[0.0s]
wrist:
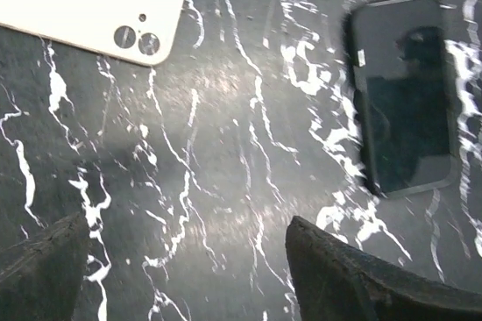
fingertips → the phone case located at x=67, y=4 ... 19.9 cm
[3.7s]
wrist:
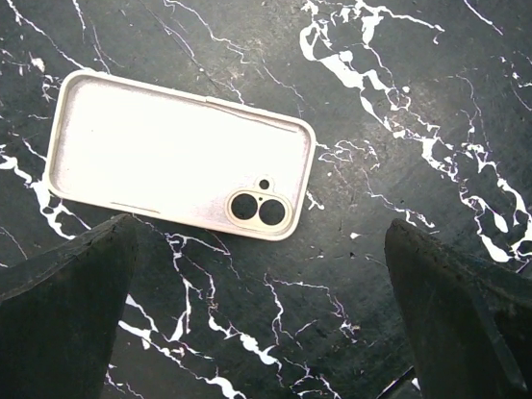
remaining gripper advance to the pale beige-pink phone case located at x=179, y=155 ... 9.0 cm
